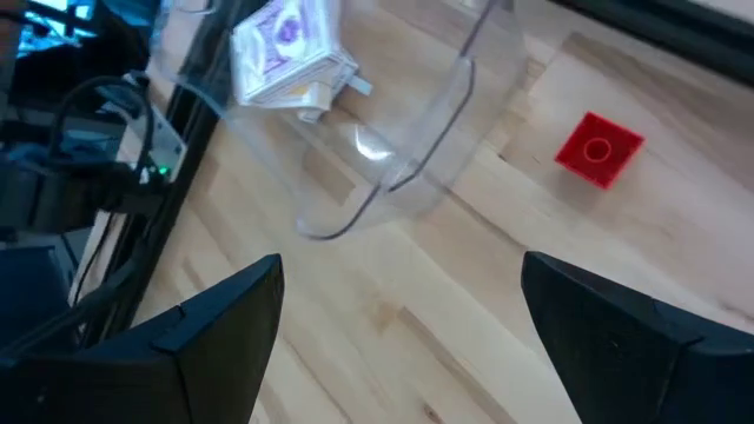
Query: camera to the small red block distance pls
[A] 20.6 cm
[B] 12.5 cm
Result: [A]
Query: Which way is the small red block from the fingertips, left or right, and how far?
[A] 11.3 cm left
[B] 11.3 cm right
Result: [B]
